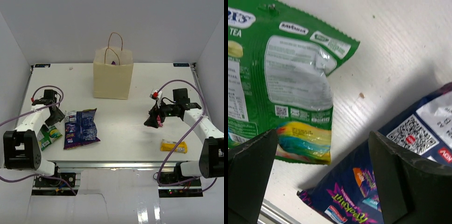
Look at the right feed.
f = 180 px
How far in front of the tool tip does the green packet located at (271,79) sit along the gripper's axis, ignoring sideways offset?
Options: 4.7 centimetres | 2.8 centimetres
2.8 centimetres
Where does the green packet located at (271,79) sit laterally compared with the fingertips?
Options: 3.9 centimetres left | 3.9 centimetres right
3.9 centimetres left
